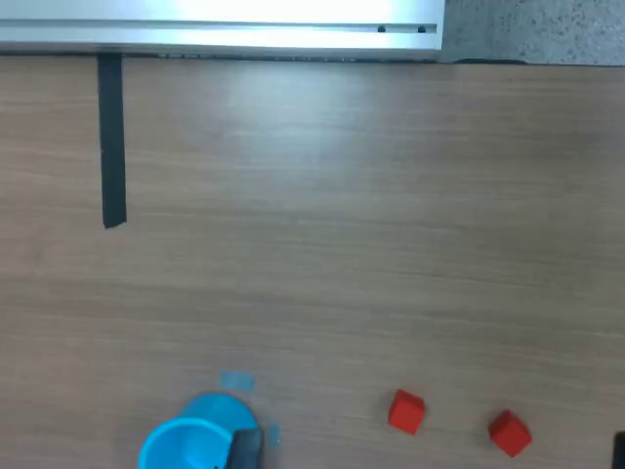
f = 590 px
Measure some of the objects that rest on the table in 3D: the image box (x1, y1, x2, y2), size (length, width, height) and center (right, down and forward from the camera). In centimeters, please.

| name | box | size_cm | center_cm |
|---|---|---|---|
| red cube | [488, 409, 532, 457] | [2.7, 2.5, 3.0] | [17.4, 17.2, 53.0] |
| red cube | [389, 389, 425, 435] | [2.7, 2.6, 3.0] | [8.4, 15.8, 54.1] |

